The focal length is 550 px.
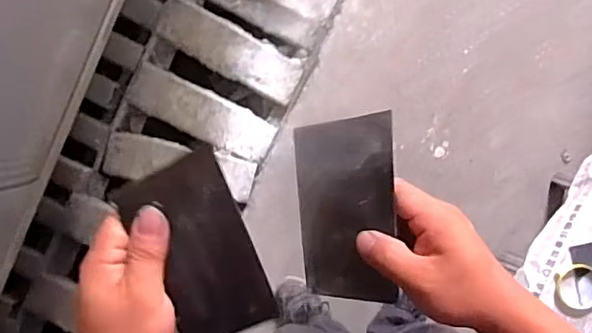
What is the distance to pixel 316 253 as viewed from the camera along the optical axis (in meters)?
0.403

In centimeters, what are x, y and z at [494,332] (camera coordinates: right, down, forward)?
(13.1, 10.9, 34.1)

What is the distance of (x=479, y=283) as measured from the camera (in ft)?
1.117

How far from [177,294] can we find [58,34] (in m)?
0.564

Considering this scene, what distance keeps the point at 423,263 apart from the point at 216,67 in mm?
1158

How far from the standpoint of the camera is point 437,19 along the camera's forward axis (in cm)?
131.9

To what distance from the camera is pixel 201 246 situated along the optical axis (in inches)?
15.06

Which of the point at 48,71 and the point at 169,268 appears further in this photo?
the point at 48,71

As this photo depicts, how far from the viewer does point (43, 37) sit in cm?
79.4

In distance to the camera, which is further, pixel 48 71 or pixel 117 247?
pixel 48 71

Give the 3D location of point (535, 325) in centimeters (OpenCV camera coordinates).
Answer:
(15.5, 10.3, 33.4)

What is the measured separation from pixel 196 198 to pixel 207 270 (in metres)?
0.052

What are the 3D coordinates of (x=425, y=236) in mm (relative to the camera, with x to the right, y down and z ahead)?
(86, 47, 354)

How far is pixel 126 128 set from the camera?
58.34 inches

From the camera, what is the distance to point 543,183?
4.088 ft

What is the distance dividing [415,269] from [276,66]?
1.128 m

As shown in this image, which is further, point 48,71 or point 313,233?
point 48,71

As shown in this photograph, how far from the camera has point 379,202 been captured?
1.214 feet

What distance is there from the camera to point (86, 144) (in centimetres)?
145.5

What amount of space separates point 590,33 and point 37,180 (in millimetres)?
1191

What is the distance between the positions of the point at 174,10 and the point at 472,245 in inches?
48.89
